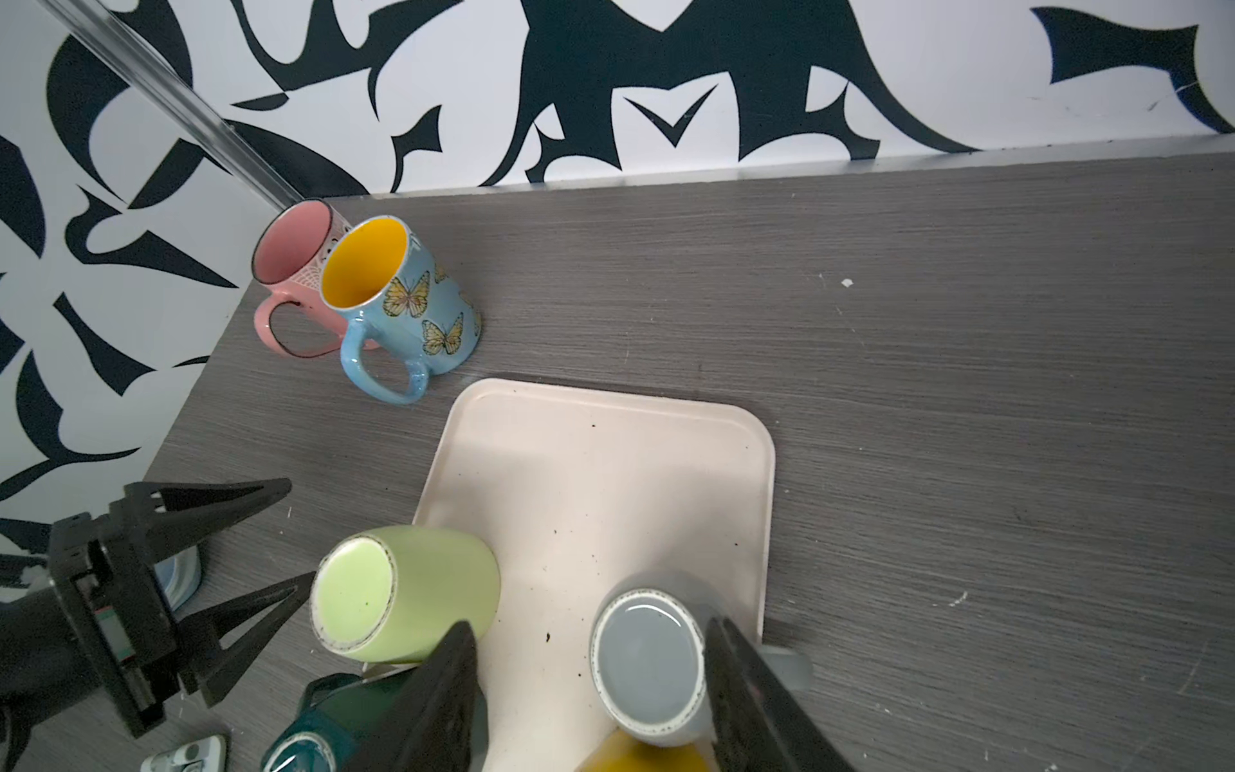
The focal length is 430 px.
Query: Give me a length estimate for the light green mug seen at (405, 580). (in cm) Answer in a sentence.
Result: It measures roughly 11.8 cm.
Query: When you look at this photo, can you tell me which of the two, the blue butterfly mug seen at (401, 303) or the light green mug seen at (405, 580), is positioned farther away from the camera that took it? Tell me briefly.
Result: The blue butterfly mug, I'd say.
